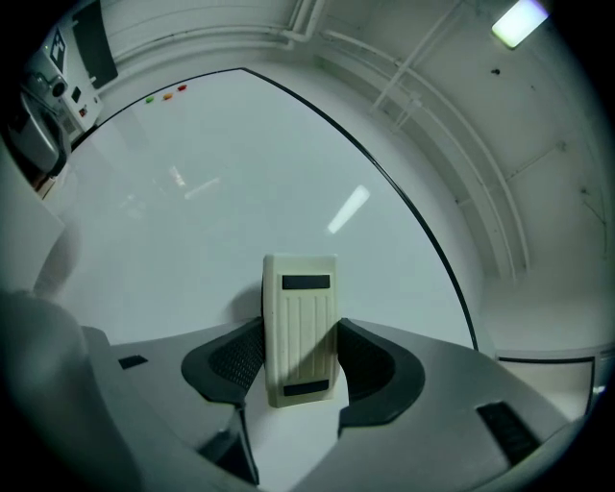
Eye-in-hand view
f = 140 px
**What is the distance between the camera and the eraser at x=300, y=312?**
Approximately 3.7 in.

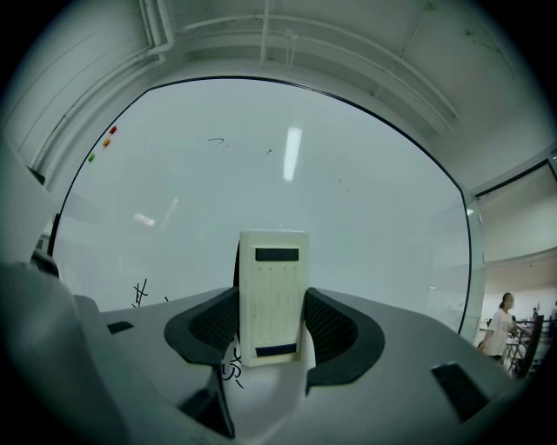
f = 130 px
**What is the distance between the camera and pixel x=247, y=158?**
Approximately 6.0 in.

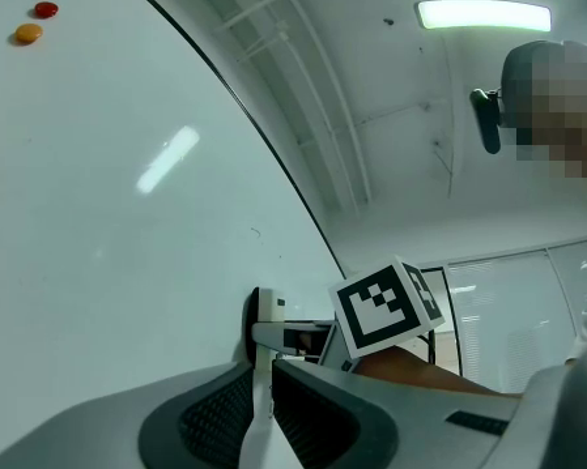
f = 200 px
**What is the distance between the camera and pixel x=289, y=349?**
Approximately 7.2 in.

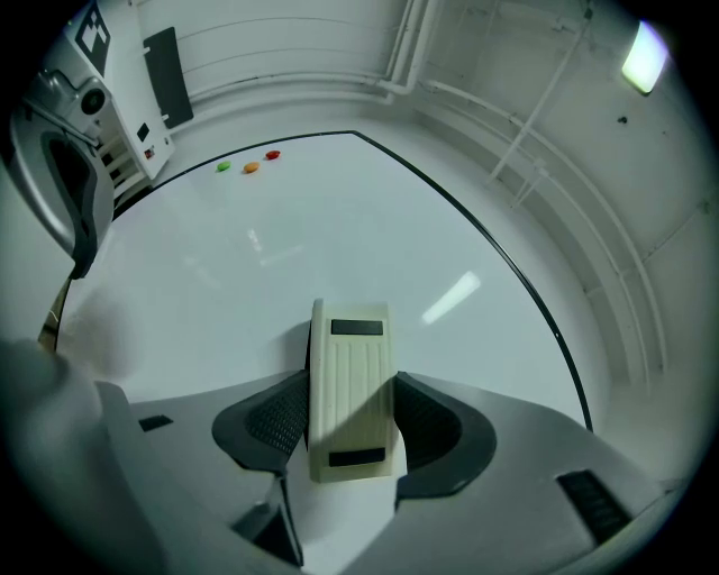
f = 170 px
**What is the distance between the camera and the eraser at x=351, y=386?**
Approximately 3.2 in.

